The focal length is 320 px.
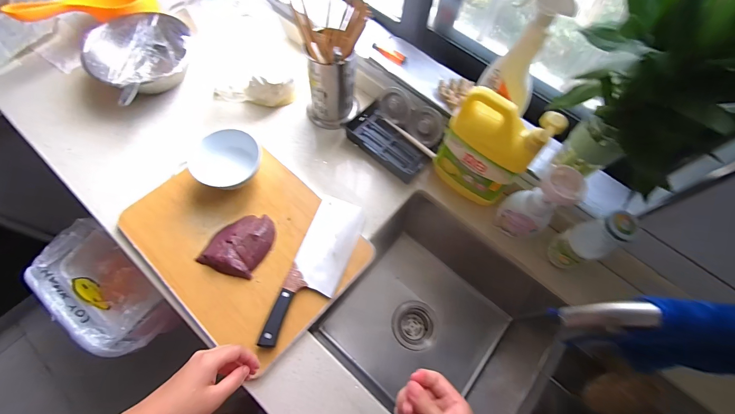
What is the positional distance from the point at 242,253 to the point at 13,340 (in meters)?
1.40

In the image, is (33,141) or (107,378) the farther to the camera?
(107,378)

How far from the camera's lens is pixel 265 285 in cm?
54.8

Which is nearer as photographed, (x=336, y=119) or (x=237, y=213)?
(x=237, y=213)

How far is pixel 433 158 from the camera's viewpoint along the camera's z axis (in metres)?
0.64

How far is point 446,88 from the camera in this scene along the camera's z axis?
0.65 m

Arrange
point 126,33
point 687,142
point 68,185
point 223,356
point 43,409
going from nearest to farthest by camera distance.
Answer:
point 223,356
point 687,142
point 68,185
point 126,33
point 43,409

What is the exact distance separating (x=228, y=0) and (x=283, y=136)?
420 millimetres

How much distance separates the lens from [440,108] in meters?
0.66

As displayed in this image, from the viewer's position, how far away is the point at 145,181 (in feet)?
2.30

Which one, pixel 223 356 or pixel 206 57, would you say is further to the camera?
pixel 206 57

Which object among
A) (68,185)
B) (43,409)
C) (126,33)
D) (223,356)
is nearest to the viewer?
(223,356)

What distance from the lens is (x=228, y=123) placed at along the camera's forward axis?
0.66 meters

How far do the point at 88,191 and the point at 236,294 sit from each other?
0.38 m

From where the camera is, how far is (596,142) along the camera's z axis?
50.8 centimetres

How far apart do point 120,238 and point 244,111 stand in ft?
1.20

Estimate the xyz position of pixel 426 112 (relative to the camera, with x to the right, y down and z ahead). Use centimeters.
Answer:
(12.4, -19.7, 66.0)

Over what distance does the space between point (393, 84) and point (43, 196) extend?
3.729 ft

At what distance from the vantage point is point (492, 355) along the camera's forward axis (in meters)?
0.73

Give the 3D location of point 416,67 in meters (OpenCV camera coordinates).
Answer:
(0.107, -0.305, 0.689)

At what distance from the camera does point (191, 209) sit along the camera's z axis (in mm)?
594

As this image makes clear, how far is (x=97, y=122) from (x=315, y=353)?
724 mm

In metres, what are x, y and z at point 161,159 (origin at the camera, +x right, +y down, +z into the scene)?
(-0.474, -0.109, 0.726)
